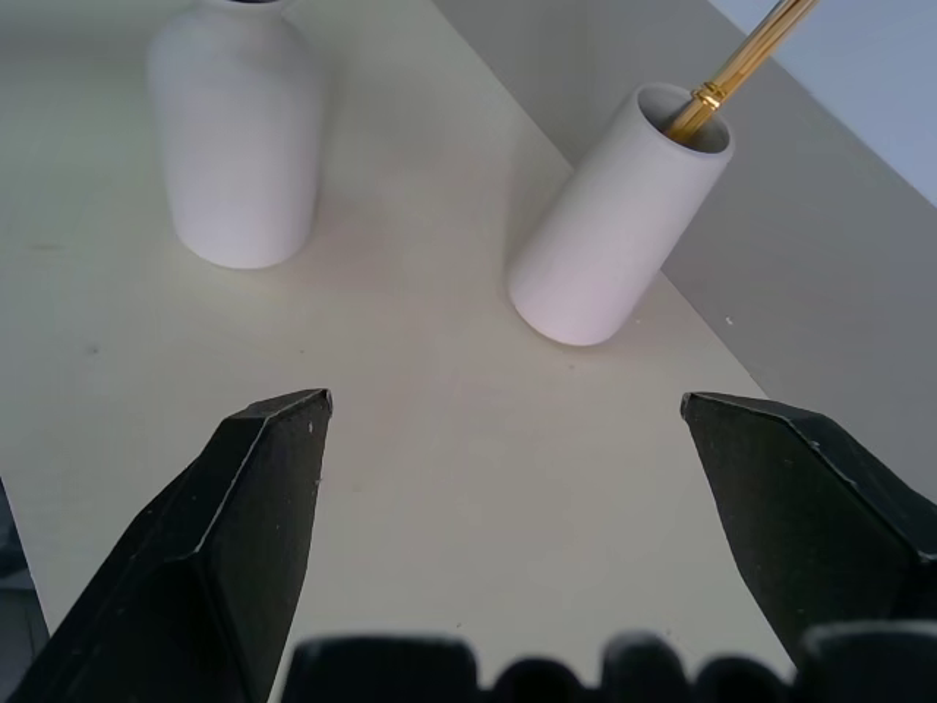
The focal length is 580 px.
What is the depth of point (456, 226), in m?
0.38
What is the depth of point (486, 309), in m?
0.35
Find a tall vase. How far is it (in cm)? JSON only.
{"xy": [232, 69], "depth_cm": 22.7}
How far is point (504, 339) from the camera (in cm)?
34.5
